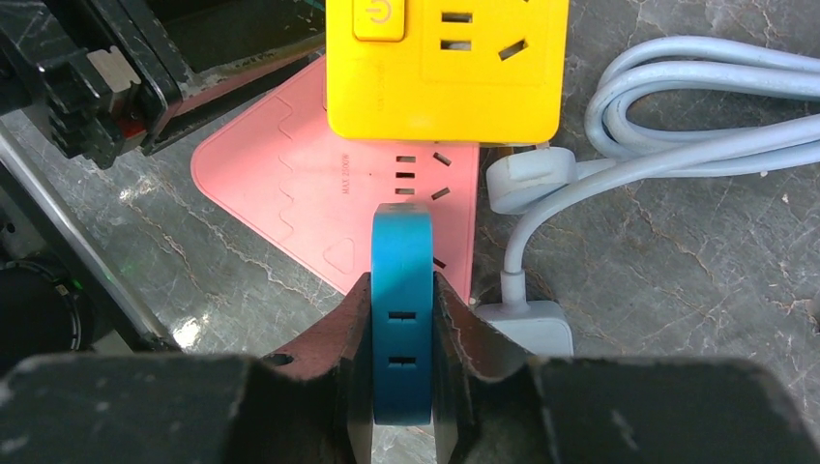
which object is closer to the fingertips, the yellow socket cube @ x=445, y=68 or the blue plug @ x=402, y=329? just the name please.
blue plug
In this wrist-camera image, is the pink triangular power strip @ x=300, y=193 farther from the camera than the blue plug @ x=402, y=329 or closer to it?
farther
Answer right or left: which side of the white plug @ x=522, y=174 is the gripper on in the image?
left
